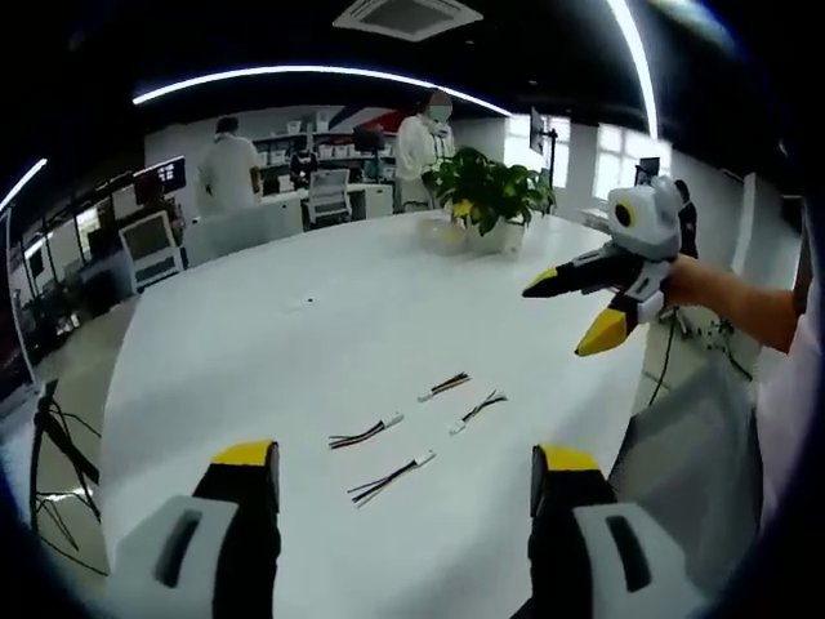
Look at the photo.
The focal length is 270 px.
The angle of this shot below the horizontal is 31 deg.
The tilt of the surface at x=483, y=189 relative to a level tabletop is 84 deg.
